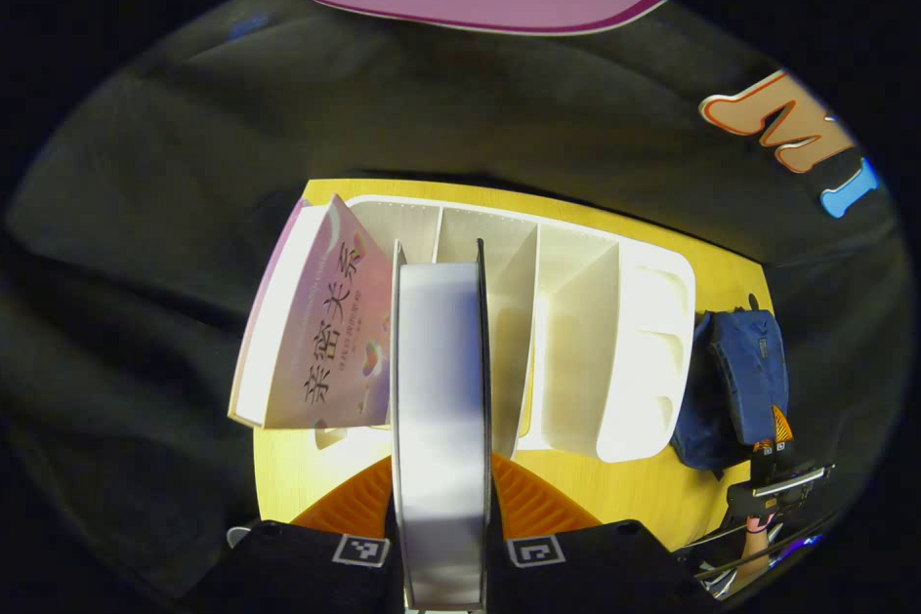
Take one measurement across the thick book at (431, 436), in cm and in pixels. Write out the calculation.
True size ≈ 3.5 cm
Edges: (392, 438), (490, 435)
Size in pixels = sqrt((490 - 392)^2 + (438 - 435)^2) = 98 px
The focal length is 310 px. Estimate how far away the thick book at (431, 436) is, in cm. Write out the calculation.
Depth = focal length * true size / size in pixels = 310 * 3.5 / 98 = 11.1 cm
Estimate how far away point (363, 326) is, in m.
0.219
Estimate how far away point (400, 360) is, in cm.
11.4
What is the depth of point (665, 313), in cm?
25.1
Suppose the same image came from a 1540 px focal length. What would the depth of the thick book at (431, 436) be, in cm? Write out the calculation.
Depth = focal length * true size / size in pixels = 1540 * 3.5 / 98 = 55.0 cm
